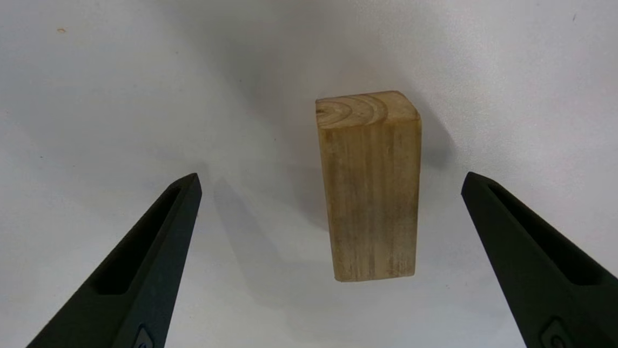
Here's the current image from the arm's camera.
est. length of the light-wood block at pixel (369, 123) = 65 millimetres.
